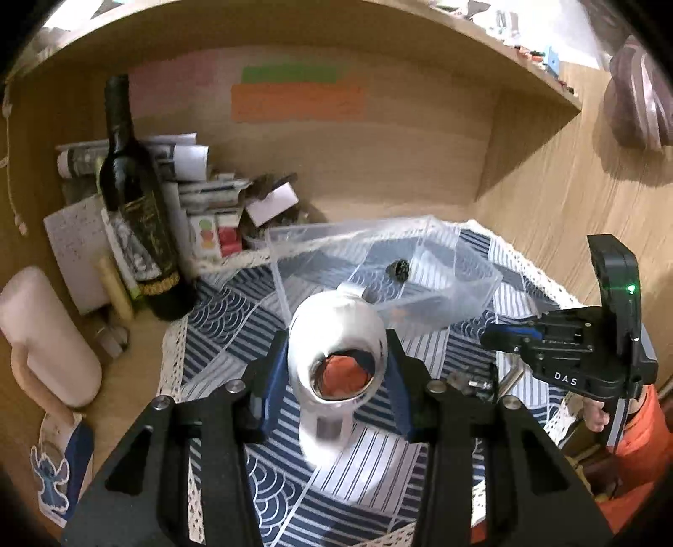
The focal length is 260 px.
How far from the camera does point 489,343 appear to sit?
0.684 feet

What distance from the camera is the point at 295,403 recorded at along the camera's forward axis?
0.688 feet

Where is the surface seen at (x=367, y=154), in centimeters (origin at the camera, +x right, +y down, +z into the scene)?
(5.5, -20.4, 41.7)

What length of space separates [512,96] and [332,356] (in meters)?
0.584

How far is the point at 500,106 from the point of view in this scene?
0.384 meters

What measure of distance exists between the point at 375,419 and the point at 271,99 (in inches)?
16.85

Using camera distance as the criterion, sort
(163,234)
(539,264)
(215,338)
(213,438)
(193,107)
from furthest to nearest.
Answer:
(539,264), (193,107), (215,338), (163,234), (213,438)

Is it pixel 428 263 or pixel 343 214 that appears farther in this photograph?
pixel 343 214

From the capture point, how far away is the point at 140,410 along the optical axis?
175 millimetres

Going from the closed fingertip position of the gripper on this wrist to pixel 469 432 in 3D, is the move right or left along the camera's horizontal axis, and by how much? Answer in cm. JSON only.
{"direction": "right", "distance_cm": 3.6}

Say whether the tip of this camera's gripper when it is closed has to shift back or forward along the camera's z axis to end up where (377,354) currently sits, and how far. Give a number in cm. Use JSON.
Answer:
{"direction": "back", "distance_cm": 2.3}

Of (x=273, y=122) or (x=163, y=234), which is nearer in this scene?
(x=163, y=234)

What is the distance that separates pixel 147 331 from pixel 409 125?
52.2 cm

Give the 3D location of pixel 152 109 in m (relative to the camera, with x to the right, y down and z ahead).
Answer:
(-0.278, -0.245, 0.257)

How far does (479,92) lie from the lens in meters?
0.372

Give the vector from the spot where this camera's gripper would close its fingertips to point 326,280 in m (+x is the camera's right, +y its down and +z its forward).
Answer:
(-0.014, -0.023, 0.222)

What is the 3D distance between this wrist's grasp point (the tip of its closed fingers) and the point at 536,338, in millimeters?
172

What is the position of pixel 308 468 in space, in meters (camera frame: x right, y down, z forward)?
(-0.023, 0.157, 0.161)

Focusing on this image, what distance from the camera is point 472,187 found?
1.695 feet

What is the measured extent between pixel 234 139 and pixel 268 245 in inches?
7.91

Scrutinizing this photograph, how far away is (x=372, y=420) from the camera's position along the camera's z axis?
20.2 centimetres

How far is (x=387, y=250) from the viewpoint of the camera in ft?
1.385

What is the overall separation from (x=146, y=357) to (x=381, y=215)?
46.3 cm

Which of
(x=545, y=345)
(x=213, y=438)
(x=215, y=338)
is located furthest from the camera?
(x=215, y=338)

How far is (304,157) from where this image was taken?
15.41 inches

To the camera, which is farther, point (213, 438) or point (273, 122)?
point (273, 122)

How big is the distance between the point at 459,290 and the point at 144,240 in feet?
1.073
